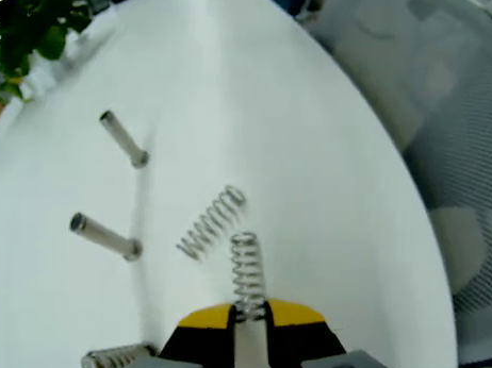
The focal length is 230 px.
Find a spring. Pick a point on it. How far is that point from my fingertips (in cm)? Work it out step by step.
Where the fingertips would meet: pixel (252, 304), depth ≈ 11.6 cm
Spring: pixel (245, 269), depth ≈ 12.8 cm
Forward = object depth - fingertip depth = 12.8 - 11.6 = 1.2 cm
Right of the fingertips ≈ -0.4 cm
Down from the fingertips ≈ -1.7 cm
Straight-line distance = sqrt(forward^2 + right^2 + down^2) = sqrt(1.2^2 + (-0.4)^2 + (-1.7)^2) = 2.1 cm
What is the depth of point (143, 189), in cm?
16.7
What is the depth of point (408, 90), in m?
0.16
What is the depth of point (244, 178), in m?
0.16
